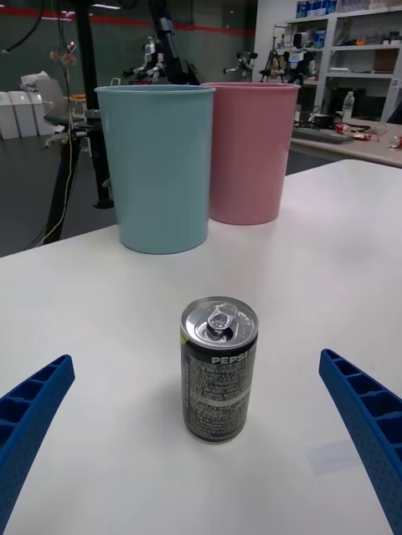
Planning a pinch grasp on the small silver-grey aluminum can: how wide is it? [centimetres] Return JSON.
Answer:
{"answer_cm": 5.0}
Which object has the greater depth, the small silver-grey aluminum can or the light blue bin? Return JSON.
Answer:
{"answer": "light blue bin"}
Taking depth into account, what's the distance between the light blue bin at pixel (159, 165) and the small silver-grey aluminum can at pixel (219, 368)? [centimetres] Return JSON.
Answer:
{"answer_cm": 30.4}
